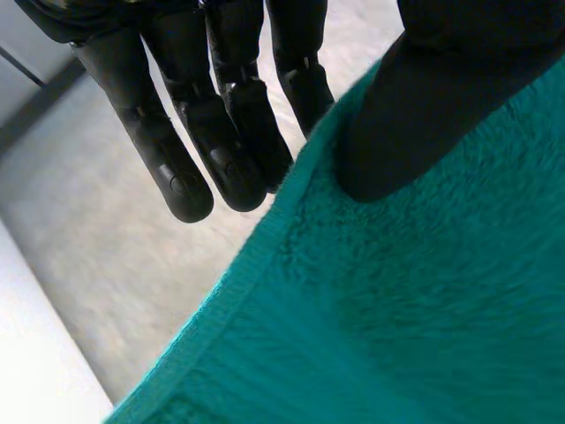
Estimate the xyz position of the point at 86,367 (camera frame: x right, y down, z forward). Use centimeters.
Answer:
(-39.2, 30.2, 68.2)

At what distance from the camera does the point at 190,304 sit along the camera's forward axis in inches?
26.67

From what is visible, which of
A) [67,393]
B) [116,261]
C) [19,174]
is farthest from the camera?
[19,174]

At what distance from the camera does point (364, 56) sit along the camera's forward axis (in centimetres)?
81.7

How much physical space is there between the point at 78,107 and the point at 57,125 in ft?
0.264

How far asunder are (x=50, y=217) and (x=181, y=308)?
0.476m

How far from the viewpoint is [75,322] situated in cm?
73.5

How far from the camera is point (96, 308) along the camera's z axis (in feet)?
2.412

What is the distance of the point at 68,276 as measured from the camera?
2.587 ft

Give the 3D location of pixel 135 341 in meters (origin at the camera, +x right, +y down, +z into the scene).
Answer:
(-0.293, 0.250, 0.682)

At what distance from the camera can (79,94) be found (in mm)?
1044

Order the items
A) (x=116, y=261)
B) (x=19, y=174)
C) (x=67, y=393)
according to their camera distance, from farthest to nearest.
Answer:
(x=19, y=174), (x=116, y=261), (x=67, y=393)

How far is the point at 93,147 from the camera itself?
0.934m

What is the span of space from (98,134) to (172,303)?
0.554 m

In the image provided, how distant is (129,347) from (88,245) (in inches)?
10.90

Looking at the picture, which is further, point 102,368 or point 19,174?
point 19,174

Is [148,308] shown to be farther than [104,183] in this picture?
No

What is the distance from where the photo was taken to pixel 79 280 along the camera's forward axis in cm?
77.7

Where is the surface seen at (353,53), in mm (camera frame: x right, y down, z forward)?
(169, -389, 831)

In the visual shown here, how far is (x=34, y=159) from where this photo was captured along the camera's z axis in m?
0.983

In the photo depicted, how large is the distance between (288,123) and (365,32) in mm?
306

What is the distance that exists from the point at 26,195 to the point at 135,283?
478 millimetres
